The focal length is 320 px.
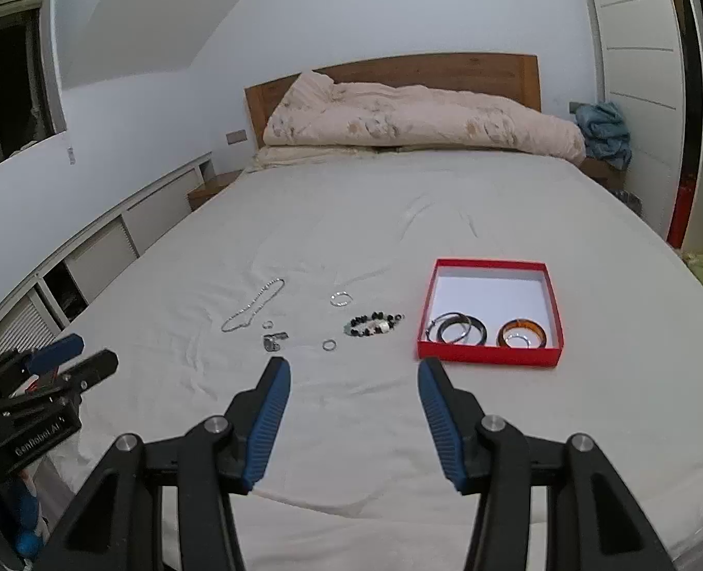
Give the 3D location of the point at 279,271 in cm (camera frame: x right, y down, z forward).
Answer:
(-15.9, -3.1, 68.6)

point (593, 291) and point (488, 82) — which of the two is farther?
point (488, 82)

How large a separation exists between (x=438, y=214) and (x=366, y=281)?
327 mm

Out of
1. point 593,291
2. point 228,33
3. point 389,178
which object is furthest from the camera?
point 228,33

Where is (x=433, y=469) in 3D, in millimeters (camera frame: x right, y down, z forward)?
(88, 200, 294)

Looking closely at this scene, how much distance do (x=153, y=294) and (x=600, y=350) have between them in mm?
957

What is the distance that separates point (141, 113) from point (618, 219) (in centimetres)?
228.9

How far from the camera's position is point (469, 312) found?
0.48m

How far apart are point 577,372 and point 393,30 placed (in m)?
1.89

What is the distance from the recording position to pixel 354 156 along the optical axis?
57.43 inches

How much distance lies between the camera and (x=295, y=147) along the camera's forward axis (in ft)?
5.08

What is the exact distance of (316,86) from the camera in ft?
5.08

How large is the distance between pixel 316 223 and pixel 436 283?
1.446 ft

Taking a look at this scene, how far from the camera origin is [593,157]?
1240 millimetres

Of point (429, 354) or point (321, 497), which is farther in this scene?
point (429, 354)

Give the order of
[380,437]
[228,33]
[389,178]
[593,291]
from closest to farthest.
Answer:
[380,437]
[593,291]
[389,178]
[228,33]

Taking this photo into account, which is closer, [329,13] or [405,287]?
[405,287]

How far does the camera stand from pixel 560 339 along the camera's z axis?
35.5 cm

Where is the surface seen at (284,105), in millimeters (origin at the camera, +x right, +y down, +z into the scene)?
(-380, -1010, 1551)

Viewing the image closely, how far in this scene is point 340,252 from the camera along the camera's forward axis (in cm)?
70.9

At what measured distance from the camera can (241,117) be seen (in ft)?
6.16

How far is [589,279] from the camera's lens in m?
0.48

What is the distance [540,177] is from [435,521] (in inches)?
43.99
